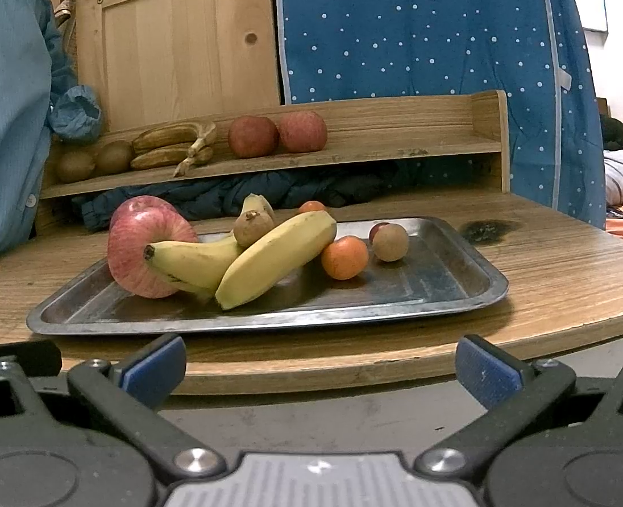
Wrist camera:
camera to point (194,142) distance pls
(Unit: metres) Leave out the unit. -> 0.570
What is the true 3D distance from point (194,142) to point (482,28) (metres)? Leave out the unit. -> 0.468
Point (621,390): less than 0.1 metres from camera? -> yep
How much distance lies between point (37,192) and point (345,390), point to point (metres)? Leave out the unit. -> 0.562
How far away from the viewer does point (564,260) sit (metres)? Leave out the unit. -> 0.268
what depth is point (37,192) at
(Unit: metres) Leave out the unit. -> 0.526
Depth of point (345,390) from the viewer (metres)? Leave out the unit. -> 0.191
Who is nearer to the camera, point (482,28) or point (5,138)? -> point (5,138)
